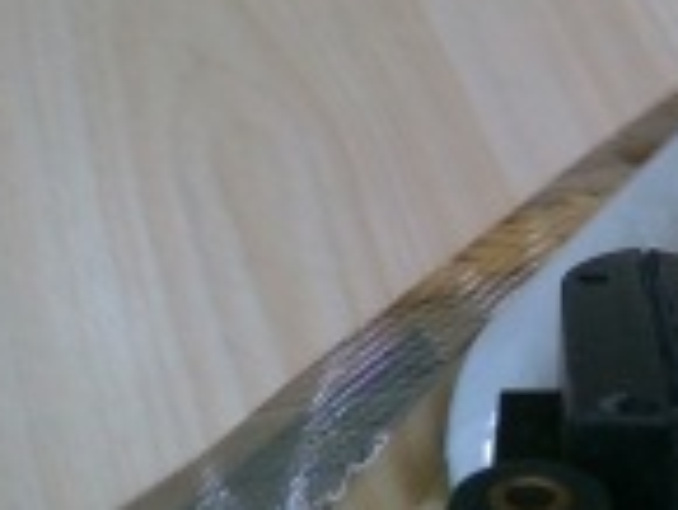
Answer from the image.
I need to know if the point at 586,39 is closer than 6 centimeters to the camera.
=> no
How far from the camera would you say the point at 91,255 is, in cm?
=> 16.2 centimeters
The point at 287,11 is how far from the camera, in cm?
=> 17.0 centimeters
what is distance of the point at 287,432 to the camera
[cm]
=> 14.4 centimeters
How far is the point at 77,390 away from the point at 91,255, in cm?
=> 2.1 centimeters
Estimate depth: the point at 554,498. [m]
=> 0.071 meters
